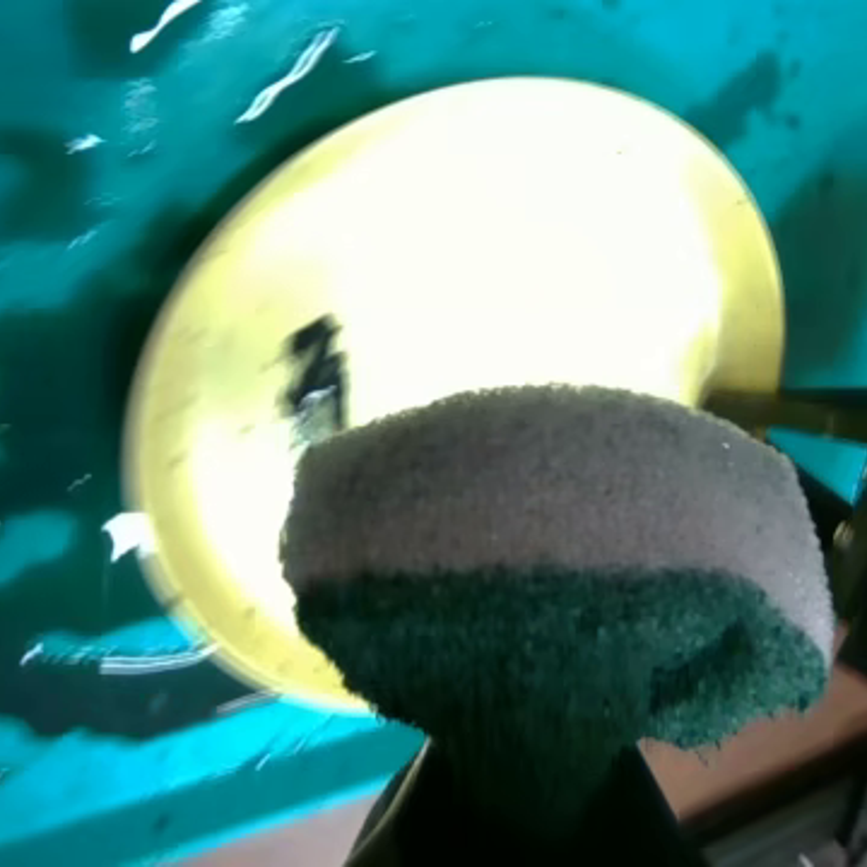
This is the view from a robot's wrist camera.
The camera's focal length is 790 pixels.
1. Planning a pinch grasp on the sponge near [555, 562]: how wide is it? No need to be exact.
5 centimeters
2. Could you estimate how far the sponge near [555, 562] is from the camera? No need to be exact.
6 centimeters
